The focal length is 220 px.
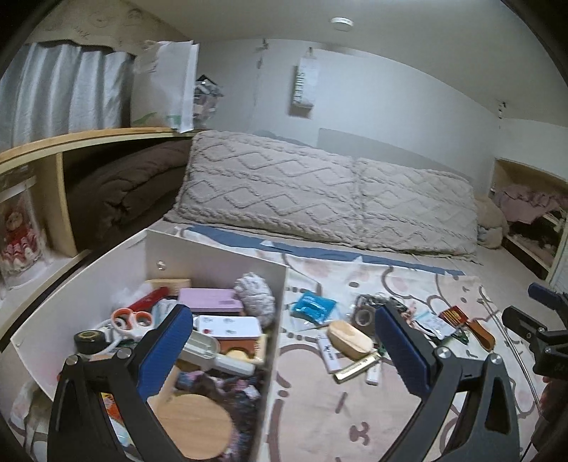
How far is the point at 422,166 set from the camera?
3.615ft

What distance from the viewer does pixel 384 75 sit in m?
0.88

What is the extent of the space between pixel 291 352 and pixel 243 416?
16.2 cm

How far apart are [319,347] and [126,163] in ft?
2.05

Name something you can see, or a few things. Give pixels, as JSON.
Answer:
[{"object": "white box", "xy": [277, 320]}]

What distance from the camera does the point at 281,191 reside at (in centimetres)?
70.8

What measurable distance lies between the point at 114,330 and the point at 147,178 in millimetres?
434

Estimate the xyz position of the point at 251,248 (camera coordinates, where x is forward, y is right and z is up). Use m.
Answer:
(0.537, -0.075, -0.011)

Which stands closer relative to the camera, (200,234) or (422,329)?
(422,329)

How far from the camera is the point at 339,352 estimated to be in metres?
0.32

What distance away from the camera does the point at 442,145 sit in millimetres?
1012

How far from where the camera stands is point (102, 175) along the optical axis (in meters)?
0.39

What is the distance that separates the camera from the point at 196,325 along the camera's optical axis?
25.5cm

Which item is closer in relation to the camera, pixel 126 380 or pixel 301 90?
pixel 126 380

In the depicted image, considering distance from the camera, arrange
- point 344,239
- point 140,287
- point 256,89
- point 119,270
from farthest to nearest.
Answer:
point 256,89
point 344,239
point 140,287
point 119,270

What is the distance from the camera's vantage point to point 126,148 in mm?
538

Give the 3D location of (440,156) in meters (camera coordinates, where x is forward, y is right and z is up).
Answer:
(1.050, 1.022, 0.563)

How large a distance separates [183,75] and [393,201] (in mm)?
928
